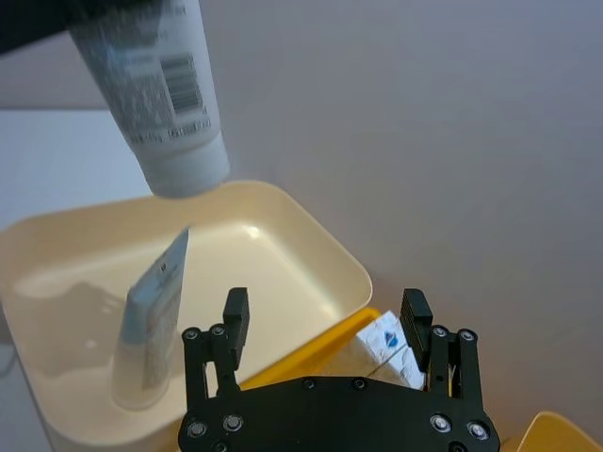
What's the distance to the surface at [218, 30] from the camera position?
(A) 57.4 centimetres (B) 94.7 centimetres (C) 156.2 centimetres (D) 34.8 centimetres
A
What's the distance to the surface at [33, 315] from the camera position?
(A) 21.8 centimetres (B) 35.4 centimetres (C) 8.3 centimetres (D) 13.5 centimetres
B
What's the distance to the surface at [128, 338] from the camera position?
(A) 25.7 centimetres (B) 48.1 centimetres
A
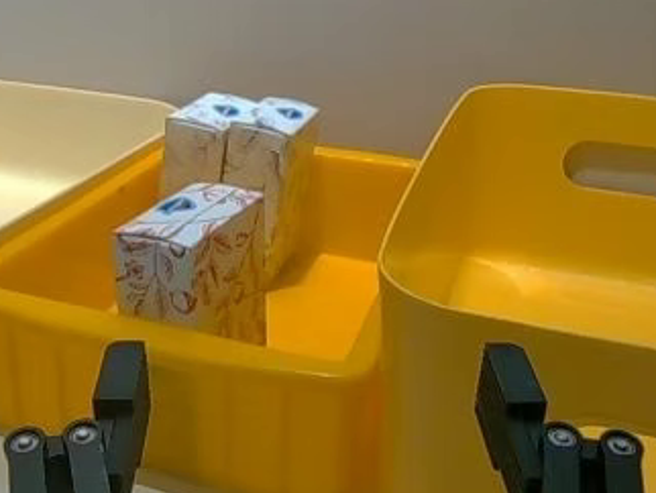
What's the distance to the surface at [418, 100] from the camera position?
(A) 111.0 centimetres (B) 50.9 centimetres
B
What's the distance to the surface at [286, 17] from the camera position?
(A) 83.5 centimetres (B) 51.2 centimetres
B
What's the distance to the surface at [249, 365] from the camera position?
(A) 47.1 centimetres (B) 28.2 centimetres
B
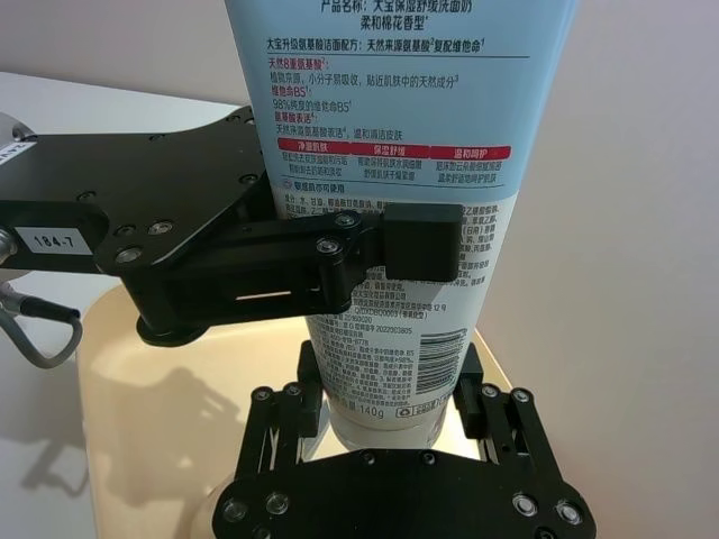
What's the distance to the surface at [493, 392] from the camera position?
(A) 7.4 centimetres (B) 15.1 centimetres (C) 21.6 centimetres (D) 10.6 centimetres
B
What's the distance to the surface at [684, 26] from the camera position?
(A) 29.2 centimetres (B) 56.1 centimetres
A
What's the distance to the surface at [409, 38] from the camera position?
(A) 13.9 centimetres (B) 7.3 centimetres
B
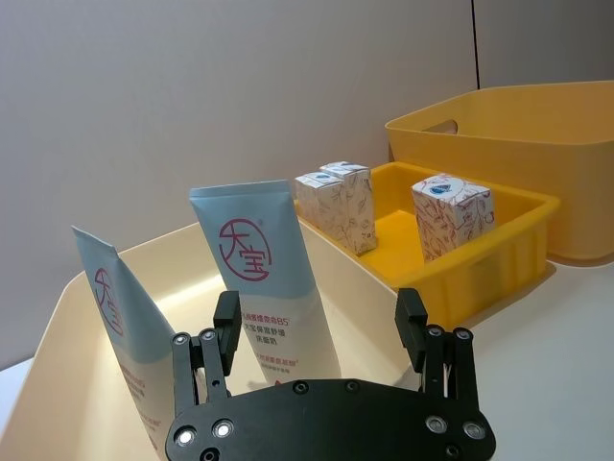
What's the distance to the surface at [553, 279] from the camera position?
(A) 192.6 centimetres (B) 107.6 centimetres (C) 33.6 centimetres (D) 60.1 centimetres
C
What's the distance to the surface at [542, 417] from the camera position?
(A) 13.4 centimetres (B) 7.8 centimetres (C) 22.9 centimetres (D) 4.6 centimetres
C
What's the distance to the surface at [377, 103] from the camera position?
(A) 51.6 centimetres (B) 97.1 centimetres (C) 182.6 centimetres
A
